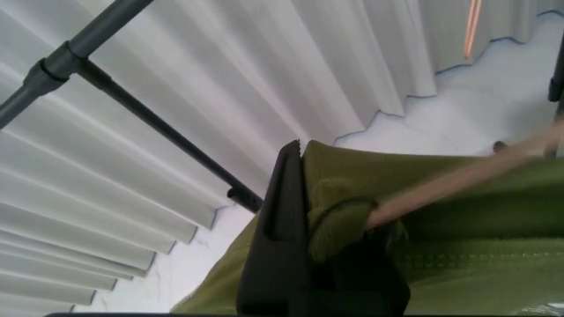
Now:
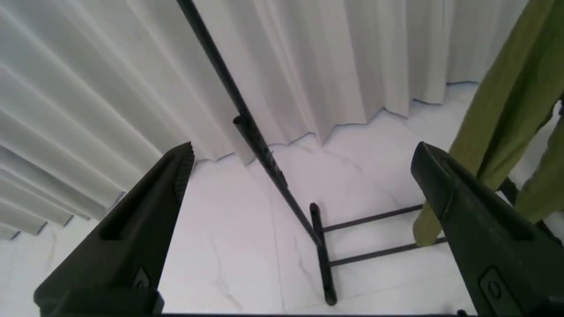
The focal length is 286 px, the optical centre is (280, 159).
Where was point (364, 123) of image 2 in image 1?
[364, 132]
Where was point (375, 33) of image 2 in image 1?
[350, 49]
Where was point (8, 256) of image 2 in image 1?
out of view
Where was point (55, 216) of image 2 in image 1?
[101, 283]
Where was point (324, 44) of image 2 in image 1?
[304, 72]
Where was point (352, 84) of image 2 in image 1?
[341, 101]
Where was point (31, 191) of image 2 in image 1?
[74, 268]
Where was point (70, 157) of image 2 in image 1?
[100, 231]
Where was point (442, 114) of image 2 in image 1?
[439, 105]
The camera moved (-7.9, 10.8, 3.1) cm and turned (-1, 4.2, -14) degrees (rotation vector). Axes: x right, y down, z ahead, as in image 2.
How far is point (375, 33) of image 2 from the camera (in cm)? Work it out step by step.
In image 1: (350, 49)
Lens distortion: small
Corrected for the turn = (350, 49) rotated by (1, -4.2, 14) degrees = (353, 63)
Parallax in y = 63 - 33 = 30 px
Pixels from centre = 63 - 159 = -96 px
Depth = (focal length * move down - pixels from centre * move ahead) / parallax = (286 * 10.8 - (-96) * 3.1) / 30 = (3088.8 - (-297.6)) / 30 = 3386.4 / 30 = 112.9 cm
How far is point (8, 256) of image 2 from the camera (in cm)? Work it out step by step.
In image 1: out of view, so can't triangulate
Depth by eye ≈ 166.1 cm
